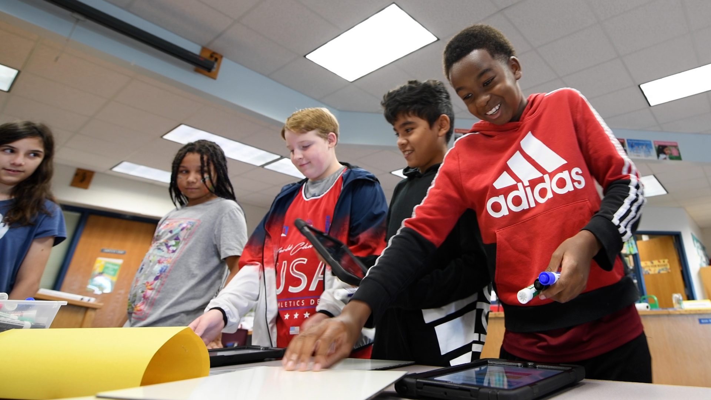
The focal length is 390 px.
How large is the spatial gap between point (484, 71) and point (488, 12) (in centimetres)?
202

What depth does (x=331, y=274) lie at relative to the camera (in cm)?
97

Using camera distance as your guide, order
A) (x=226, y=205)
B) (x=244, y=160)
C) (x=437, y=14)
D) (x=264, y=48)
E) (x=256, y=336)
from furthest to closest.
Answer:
(x=244, y=160)
(x=264, y=48)
(x=437, y=14)
(x=226, y=205)
(x=256, y=336)

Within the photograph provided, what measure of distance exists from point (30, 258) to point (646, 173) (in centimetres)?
579

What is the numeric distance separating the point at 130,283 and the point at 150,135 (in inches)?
102

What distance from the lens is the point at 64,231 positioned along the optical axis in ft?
4.37

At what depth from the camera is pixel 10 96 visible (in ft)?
12.3

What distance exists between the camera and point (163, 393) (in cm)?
30

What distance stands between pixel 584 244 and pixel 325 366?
1.28 ft

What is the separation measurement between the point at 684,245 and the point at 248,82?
666 cm

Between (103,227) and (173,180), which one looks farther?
(103,227)

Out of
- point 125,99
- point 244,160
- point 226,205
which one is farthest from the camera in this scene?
point 244,160

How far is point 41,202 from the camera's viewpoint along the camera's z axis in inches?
50.0

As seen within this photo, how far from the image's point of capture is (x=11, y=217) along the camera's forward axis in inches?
46.1

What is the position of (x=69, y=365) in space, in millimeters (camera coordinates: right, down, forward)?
(-281, 162, 387)

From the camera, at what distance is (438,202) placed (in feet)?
2.69

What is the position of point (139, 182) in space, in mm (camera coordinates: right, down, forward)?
(-3306, -270, 6039)

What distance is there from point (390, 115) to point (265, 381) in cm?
92

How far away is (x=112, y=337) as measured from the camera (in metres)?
0.43

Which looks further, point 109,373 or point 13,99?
point 13,99

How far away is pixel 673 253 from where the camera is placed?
608cm

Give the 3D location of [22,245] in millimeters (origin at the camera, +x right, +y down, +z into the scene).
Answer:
(-1005, 138, 1188)

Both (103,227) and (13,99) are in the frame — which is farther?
(103,227)
